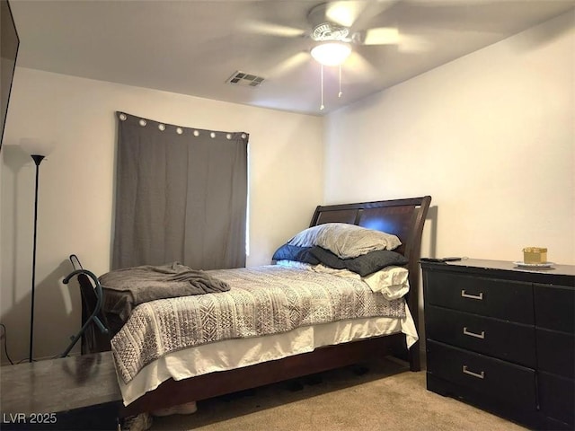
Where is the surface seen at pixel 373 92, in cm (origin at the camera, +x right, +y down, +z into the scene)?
(83, -119, 359)

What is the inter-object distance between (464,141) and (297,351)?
1.97m

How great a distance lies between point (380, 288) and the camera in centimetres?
258

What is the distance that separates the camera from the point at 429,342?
2416 mm

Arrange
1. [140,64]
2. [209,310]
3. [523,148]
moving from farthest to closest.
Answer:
1. [140,64]
2. [523,148]
3. [209,310]

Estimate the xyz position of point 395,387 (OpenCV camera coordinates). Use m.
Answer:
(0.73, 1.16, 2.49)

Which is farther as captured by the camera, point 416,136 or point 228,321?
point 416,136

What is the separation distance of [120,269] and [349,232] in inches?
72.6

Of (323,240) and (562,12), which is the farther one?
(323,240)

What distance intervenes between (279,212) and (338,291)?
5.77 feet

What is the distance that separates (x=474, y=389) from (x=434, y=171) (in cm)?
164

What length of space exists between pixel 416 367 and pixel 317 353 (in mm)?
886

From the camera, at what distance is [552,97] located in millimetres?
2289

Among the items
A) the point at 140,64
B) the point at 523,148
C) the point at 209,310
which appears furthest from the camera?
the point at 140,64

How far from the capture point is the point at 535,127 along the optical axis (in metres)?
2.37

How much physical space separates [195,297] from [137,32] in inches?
68.9

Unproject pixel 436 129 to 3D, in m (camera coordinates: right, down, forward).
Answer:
(1.22, -0.70, 3.03)

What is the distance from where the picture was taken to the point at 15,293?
9.39 feet

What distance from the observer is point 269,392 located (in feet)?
8.04

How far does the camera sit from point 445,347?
231cm

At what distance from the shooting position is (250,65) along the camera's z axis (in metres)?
2.91

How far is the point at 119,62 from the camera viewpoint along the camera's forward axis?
112 inches

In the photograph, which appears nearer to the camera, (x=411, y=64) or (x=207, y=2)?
(x=207, y=2)
